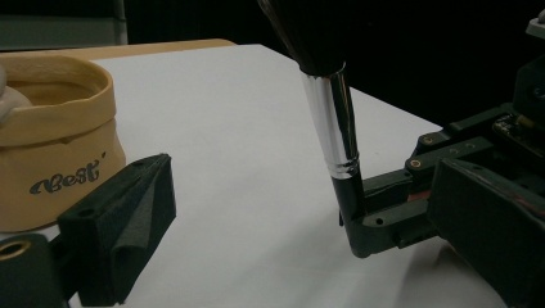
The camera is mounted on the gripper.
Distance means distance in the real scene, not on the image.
The distance of pixel (88,37) from pixel (373,167) is about 1657 mm.
Pixel (373,167) sits 295 mm from the camera.
From pixel (510,139) to pixel (152,140) it is 255 mm.
Looking through the camera, pixel (197,87) is about 357 mm away.
